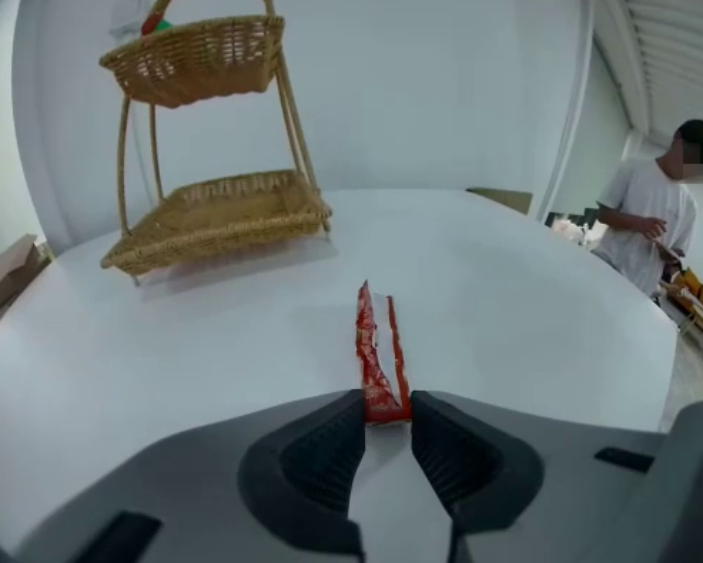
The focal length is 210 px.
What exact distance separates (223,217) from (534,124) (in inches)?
51.50

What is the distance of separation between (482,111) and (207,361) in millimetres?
1011

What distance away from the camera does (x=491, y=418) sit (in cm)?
5.6

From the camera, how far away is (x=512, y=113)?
617 millimetres

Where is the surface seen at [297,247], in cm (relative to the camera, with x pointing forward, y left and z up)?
(25.6, 6.5, 4.1)

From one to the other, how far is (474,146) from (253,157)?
763 millimetres

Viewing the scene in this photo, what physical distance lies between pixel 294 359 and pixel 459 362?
111 mm

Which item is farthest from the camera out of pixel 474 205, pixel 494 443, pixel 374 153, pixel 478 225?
pixel 374 153

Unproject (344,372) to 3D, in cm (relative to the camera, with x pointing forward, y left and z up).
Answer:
(13.0, 0.5, -5.7)

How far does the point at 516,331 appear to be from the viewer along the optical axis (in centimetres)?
14.5

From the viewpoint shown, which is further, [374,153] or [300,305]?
[374,153]

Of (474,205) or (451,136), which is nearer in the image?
(474,205)

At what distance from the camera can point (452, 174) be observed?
0.711m

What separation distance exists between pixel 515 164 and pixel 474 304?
1.088 metres

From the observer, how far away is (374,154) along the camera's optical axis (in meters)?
0.584

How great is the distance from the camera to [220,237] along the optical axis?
0.169 m

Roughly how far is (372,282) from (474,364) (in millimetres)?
112

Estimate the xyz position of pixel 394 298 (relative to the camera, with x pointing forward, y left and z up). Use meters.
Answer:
(0.183, -0.037, -0.015)

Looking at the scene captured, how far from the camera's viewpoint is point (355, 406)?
90mm

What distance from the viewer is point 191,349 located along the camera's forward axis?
141 millimetres

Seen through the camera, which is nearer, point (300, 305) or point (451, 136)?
point (300, 305)

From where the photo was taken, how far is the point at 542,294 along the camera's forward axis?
0.180 metres

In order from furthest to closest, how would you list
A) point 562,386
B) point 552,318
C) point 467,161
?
point 467,161 → point 552,318 → point 562,386
